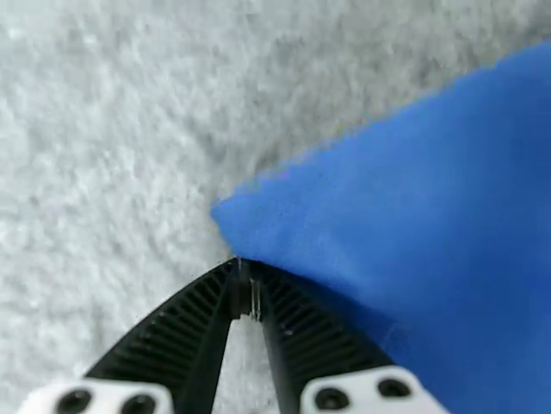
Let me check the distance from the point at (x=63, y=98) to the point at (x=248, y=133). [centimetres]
roughly 4.9 cm

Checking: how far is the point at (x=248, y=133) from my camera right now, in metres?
roughly 0.106 m

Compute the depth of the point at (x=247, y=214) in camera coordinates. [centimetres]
roughly 11.1 cm

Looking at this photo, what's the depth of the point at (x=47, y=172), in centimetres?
roughly 11.0 cm

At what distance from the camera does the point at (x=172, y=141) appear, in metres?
roughly 0.107 m

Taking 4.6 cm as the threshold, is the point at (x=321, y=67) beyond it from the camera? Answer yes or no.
yes

